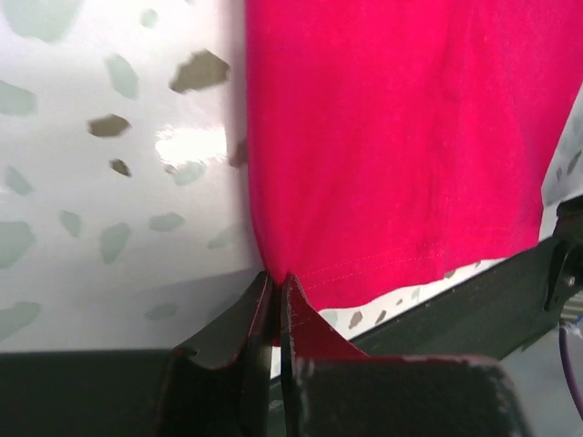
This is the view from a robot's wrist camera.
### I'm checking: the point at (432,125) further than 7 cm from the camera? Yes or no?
Yes.

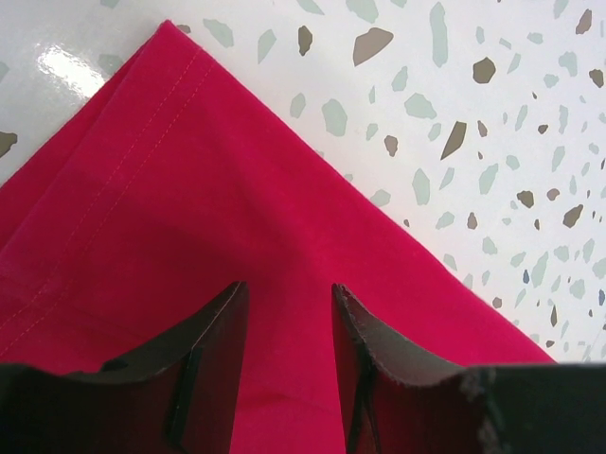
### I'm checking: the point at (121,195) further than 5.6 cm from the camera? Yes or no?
Yes.

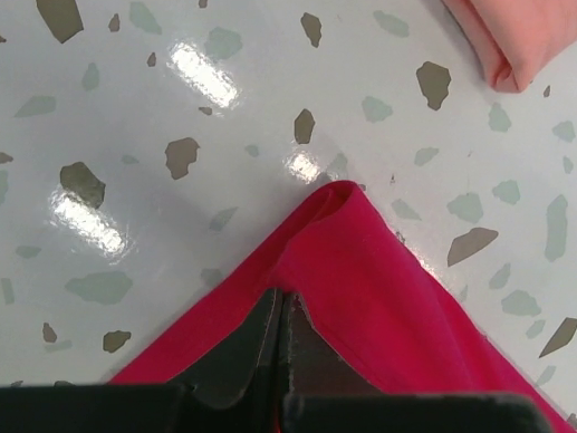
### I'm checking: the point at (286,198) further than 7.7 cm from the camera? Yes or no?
Yes.

